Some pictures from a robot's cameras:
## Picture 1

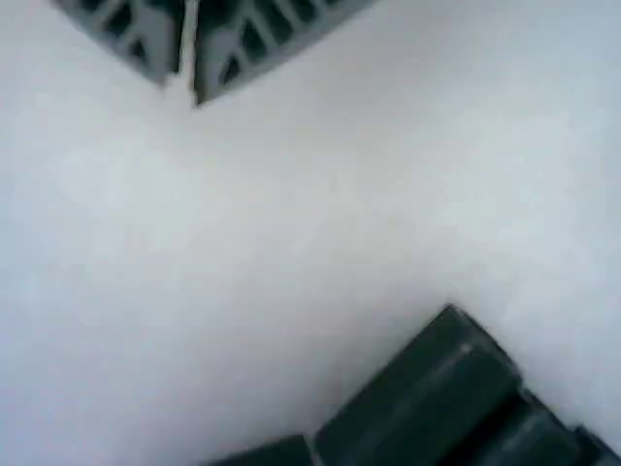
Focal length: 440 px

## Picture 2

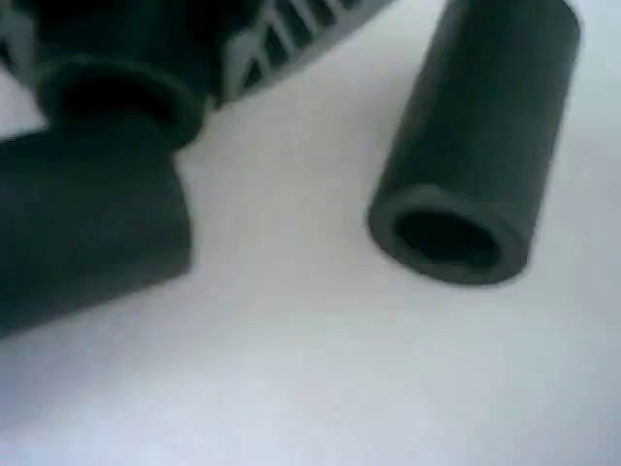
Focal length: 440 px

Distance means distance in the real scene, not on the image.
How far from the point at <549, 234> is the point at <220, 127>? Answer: ~100mm
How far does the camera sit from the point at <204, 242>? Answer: ~138mm
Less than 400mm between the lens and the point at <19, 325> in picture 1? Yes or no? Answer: Yes
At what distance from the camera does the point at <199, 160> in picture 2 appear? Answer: ~127mm
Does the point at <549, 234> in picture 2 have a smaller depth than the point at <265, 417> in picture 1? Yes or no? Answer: Yes
